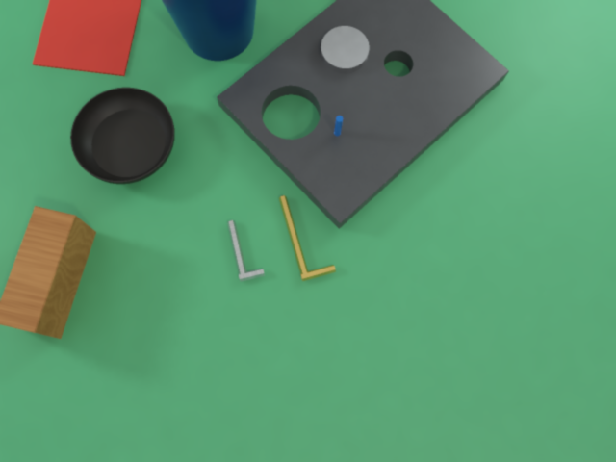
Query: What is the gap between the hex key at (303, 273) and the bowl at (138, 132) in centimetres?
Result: 10
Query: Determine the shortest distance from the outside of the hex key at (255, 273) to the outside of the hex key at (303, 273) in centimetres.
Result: 3
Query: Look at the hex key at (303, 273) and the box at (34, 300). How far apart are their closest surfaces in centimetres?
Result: 15
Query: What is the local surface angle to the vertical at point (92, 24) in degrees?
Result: 90
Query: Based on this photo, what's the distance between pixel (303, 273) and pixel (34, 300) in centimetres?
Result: 20
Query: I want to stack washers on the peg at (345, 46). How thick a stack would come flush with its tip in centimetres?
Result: 1
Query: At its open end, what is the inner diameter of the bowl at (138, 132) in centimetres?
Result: 8
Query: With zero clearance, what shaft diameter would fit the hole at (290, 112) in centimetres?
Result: 5
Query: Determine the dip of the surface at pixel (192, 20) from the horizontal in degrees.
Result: 83
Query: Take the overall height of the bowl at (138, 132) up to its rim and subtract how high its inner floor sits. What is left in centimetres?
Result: 2
